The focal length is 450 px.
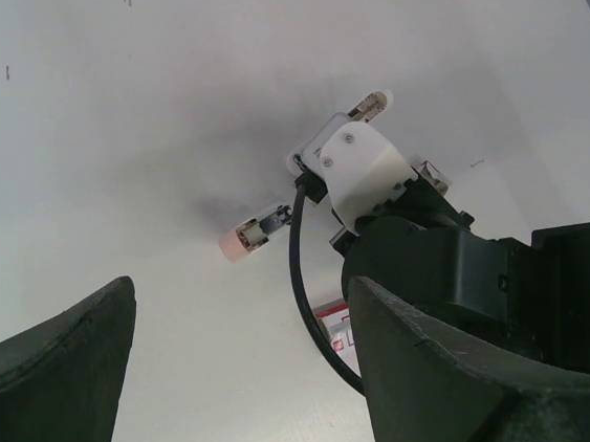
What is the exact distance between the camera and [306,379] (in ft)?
1.282

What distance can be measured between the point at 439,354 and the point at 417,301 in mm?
134

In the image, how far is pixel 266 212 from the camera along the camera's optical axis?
40.4 cm

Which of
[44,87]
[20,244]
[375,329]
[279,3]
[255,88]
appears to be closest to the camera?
[375,329]

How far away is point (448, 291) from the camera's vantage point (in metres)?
0.207

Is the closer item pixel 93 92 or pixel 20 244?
pixel 20 244

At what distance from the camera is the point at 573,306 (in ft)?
0.727

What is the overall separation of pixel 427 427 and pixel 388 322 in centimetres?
2.7

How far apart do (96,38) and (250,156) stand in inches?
6.76

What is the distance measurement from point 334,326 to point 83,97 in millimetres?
291

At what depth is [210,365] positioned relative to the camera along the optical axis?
0.361 metres

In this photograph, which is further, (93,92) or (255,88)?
(255,88)

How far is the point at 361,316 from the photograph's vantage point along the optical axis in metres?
0.135

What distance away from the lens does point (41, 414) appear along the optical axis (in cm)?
7.5

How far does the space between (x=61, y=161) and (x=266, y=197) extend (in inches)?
7.01

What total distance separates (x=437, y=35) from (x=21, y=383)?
585mm

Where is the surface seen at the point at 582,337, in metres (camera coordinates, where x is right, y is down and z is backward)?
(0.127, 0.052, -0.213)

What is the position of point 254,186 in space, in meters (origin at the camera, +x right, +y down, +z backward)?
(-0.038, -0.031, -0.414)

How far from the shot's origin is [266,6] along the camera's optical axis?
1.535 ft

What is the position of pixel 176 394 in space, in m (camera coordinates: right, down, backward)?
(-0.094, 0.137, -0.344)

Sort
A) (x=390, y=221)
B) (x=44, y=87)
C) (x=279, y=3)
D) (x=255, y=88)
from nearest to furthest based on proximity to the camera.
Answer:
(x=390, y=221) < (x=44, y=87) < (x=255, y=88) < (x=279, y=3)

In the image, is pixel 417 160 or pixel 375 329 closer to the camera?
pixel 375 329

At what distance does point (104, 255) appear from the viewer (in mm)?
347
